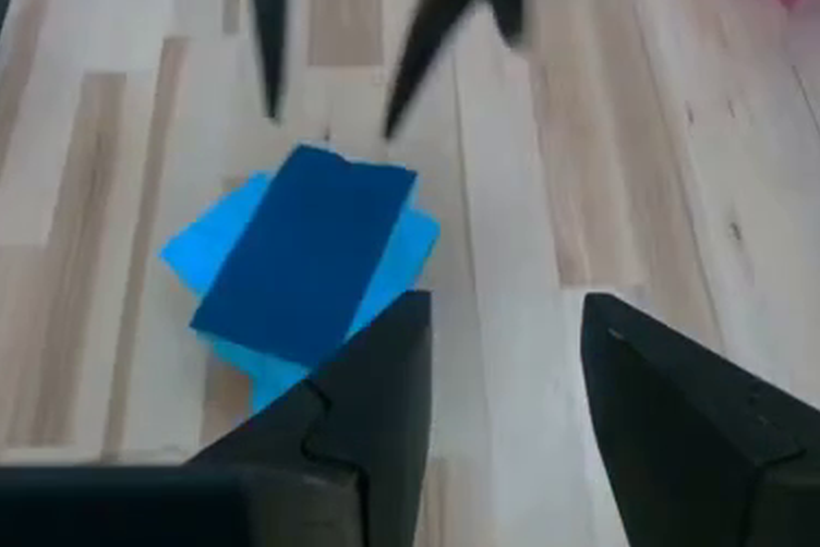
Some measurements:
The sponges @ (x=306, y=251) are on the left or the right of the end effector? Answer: left
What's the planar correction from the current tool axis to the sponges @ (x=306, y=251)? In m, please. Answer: left: 0.070; down: 0.080
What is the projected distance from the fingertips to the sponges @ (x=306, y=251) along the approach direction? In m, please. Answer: 0.194
